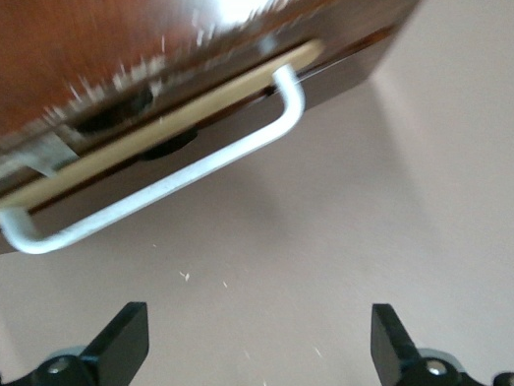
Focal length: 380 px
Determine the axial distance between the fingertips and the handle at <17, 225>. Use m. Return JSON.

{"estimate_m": 0.028}

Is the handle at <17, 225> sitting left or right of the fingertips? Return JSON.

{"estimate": "left"}

